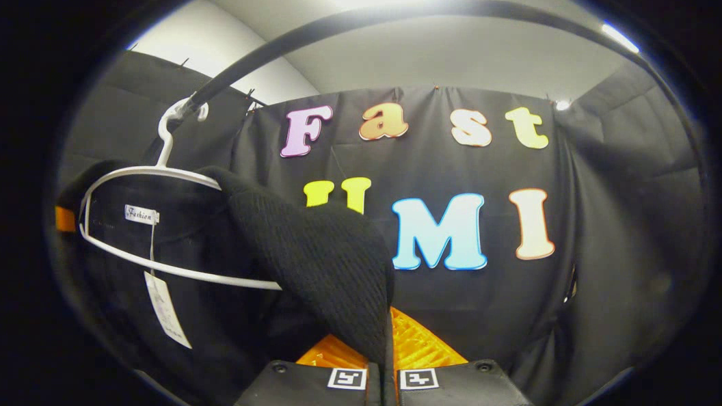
**Question:** Compare the depth of pixel (521, 128) and pixel (253, 80); which is closer to the camera?
**Answer:** pixel (521, 128)

**Question:** Check whether the distance from the camera to pixel (472, 210) is below 40 cm. (Y/N)
**Answer:** N

**Question:** Say the depth of pixel (483, 159). Answer in cm. Digits only.
**Answer:** 73.6

**Question:** i need the depth for pixel (396, 68)
Answer in cm. Digits only.
**Answer:** 205.1

